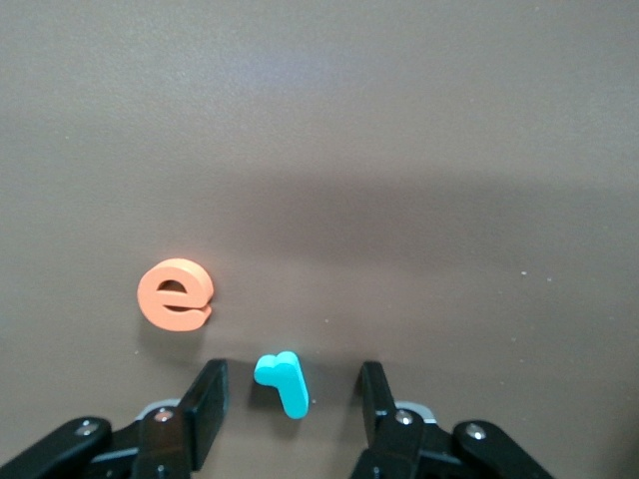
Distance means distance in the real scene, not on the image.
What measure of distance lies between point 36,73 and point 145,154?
43mm

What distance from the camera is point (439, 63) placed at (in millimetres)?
126

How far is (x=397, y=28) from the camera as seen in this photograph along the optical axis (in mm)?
123

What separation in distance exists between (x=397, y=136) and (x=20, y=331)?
0.162m

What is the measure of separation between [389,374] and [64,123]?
151 mm

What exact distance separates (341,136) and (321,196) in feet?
0.071

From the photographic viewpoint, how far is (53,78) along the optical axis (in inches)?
5.03

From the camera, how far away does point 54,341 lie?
5.97 inches

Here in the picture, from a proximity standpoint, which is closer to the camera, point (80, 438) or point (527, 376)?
point (80, 438)

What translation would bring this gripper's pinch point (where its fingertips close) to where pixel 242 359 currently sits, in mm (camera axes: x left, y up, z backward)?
(21, 13, 11)

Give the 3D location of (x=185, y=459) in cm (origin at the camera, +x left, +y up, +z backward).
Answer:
(3.2, -5.1, -8.9)

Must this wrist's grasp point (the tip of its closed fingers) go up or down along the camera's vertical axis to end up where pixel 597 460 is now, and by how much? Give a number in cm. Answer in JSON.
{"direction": "down", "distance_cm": 3.4}

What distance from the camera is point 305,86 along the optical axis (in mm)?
128

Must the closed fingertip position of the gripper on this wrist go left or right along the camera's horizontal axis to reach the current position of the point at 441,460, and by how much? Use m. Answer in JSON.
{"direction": "right", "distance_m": 0.043}

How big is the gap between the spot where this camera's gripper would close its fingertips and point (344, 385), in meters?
0.022

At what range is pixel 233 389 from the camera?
0.156 metres

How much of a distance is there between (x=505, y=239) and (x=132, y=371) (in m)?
0.154

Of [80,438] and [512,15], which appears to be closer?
[80,438]

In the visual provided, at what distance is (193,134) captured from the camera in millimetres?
132

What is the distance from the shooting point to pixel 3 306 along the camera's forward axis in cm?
14.8

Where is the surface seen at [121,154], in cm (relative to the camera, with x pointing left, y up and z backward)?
(7.0, 3.0, -13.4)

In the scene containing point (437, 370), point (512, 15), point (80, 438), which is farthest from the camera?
point (437, 370)

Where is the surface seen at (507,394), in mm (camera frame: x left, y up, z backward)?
(-75, -62, -156)

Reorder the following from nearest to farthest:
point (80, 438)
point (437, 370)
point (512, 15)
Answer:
point (80, 438) → point (512, 15) → point (437, 370)

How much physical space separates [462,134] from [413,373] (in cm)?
9.3

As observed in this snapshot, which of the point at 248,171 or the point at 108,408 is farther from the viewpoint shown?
the point at 108,408

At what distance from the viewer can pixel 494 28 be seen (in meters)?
0.123
